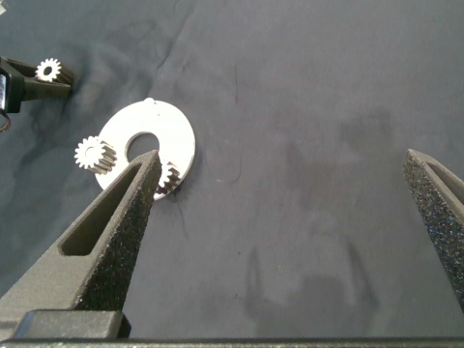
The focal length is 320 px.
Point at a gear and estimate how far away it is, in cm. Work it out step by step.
Location: (95, 156)
Opposite edges: (79, 145), (112, 167)
Size in pixels = √((112 - 79)² + (167 - 145)²) = 40 px
Real size ≈ 4.7 cm
Distance = focal length × real size / size in pixels = 320 × 4.7 / 40 = 37.6 cm
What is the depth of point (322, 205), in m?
0.350
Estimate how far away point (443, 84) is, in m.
0.363
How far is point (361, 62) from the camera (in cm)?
38.9
